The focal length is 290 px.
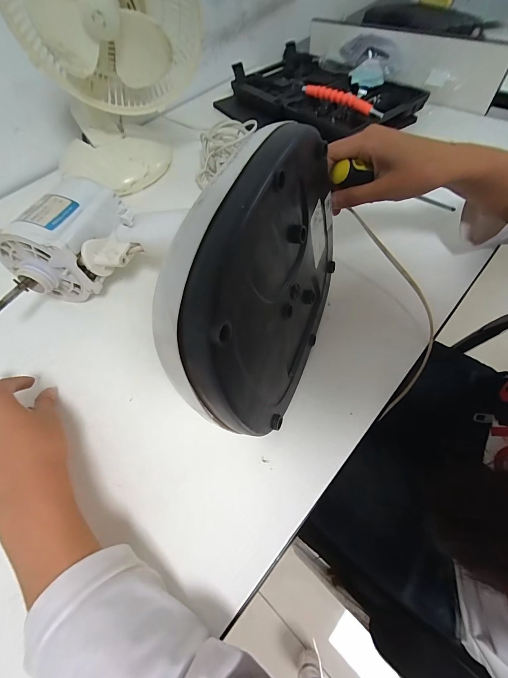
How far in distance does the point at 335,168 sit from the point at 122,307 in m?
0.287

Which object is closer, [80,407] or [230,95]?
[80,407]

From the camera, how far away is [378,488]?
0.395 meters

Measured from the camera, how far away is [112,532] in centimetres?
23.8

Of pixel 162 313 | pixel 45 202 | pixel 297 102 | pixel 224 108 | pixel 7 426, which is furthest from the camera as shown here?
pixel 224 108

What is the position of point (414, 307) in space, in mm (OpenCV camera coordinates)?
(182, -36, 333)

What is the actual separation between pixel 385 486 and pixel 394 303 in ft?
0.796

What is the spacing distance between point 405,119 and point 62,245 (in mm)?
593

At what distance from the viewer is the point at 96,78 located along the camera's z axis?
42.3 cm

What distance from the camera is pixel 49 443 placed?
23.3 centimetres

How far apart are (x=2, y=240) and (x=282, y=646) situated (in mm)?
986

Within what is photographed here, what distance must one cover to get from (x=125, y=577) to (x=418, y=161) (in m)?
0.393

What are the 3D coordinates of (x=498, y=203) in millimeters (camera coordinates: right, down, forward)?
(249, -138, 300)

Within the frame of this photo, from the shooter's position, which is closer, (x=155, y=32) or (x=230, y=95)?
(x=155, y=32)

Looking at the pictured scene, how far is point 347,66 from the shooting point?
0.596 meters

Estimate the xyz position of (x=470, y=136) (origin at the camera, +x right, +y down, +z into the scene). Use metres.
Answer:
(0.407, -0.382, 0.554)

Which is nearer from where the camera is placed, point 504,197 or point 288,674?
point 504,197

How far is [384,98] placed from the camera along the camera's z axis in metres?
0.535

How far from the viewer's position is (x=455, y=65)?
19.71 inches

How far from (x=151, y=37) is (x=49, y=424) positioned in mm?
454

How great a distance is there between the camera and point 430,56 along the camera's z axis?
50.9 centimetres

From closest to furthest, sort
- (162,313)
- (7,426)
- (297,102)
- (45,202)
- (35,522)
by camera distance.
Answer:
1. (162,313)
2. (35,522)
3. (7,426)
4. (45,202)
5. (297,102)

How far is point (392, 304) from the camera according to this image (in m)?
0.346
